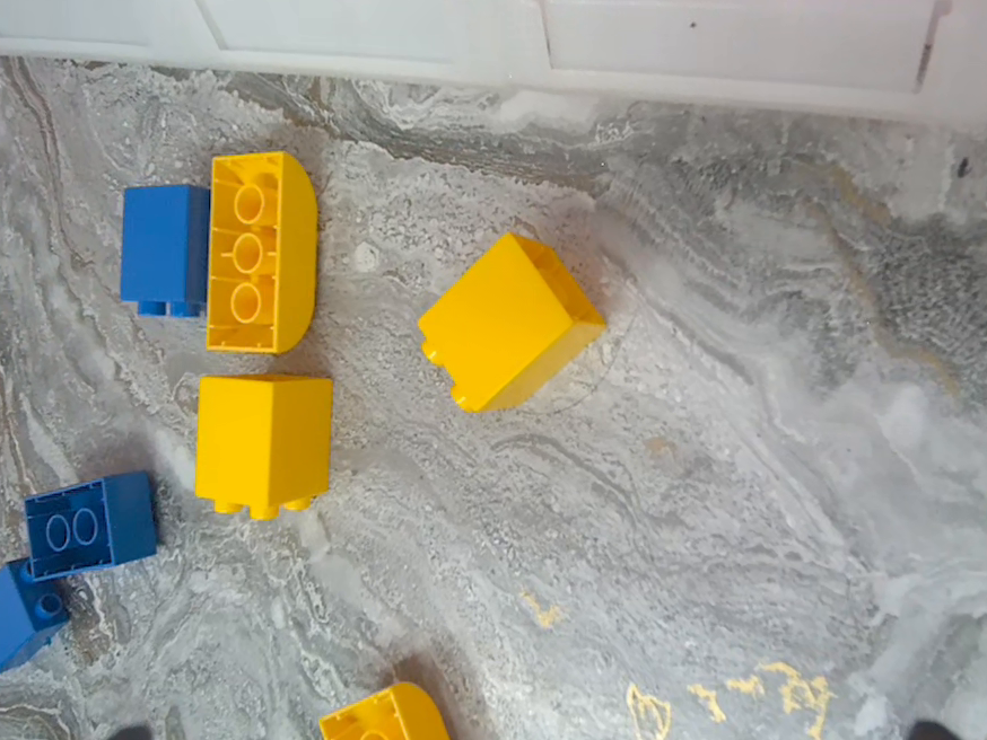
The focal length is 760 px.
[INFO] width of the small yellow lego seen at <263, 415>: 4 centimetres.
